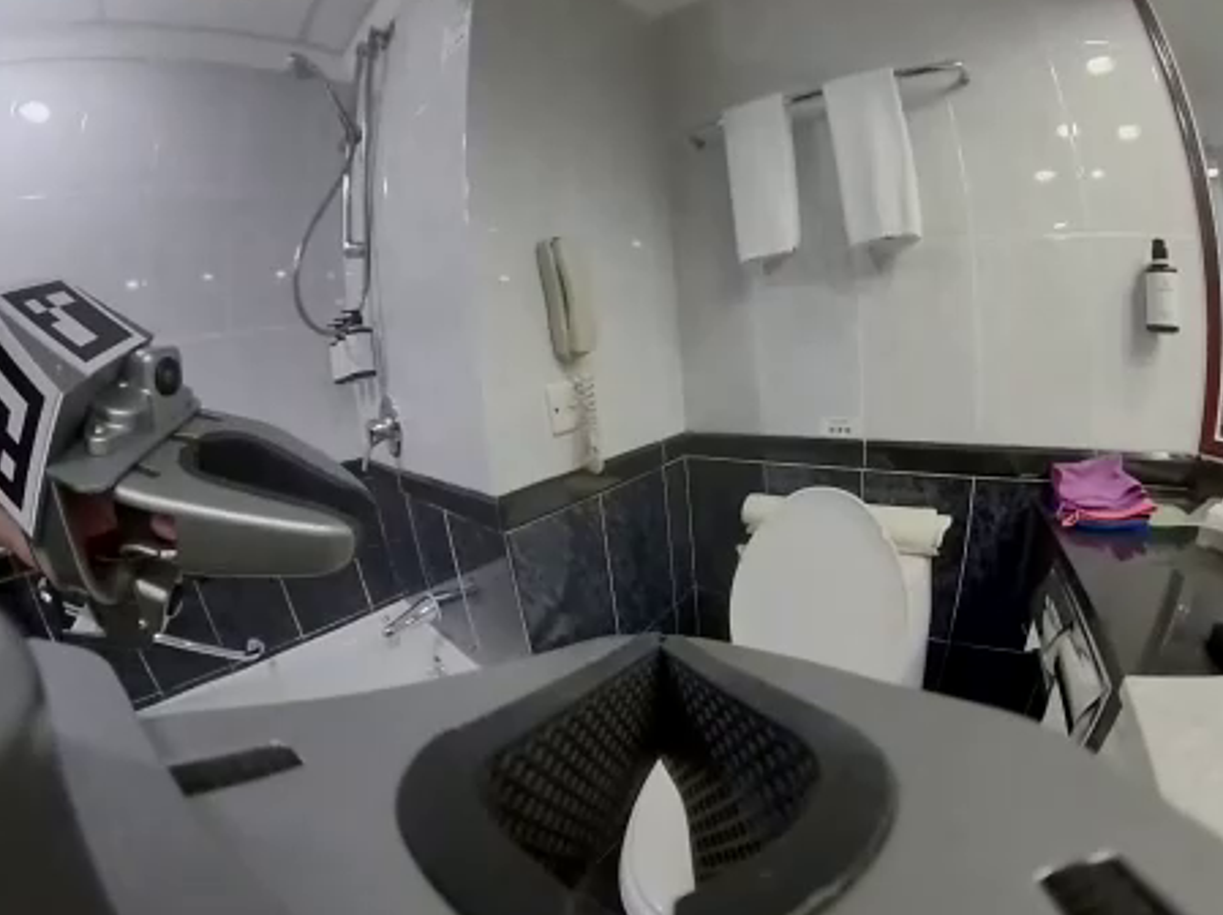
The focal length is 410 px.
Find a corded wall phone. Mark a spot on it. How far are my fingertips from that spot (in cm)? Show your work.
Where the fingertips would meet: pixel (639, 624), depth ~ 10.7 cm
Corded wall phone: pixel (562, 265), depth ~ 66.5 cm
Forward = object depth - fingertip depth = 66.5 - 10.7 = 55.8 cm
Right of the fingertips ~ -16.8 cm
Down from the fingertips ~ -33.5 cm
Total distance = sqrt(forward**2 + right**2 + down**2) = sqrt(55.8**2 + (-16.8)**2 + (-33.5)**2) = 67.2 cm
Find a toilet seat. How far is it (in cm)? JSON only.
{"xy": [821, 573], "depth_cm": 71.8}
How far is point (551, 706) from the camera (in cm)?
6.6
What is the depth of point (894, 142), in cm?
59.6
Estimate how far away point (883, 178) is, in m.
0.619
